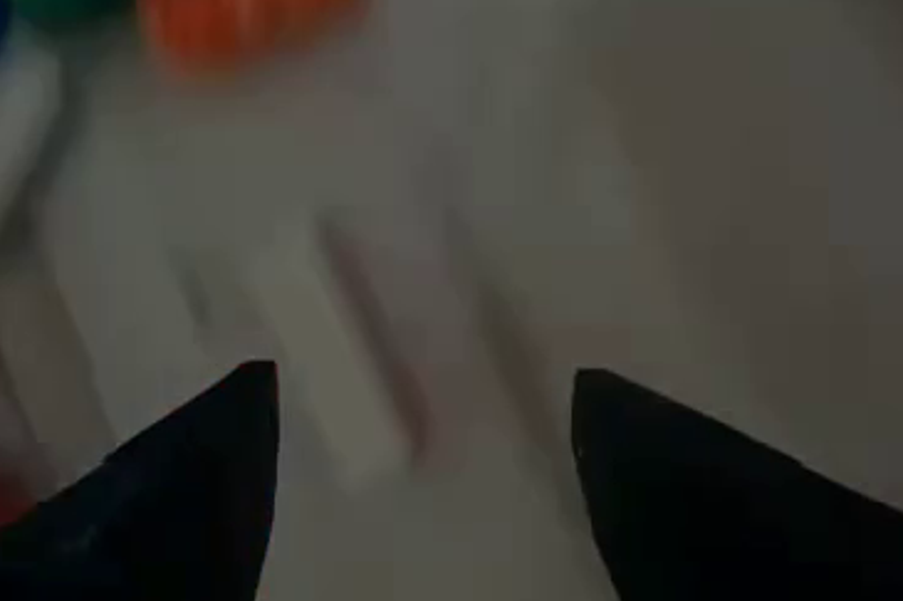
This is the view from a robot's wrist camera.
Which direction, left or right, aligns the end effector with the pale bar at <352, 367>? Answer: Left
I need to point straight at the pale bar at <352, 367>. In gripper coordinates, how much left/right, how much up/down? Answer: 12 mm left; 61 mm down
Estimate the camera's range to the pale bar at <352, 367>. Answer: Approximately 244 mm
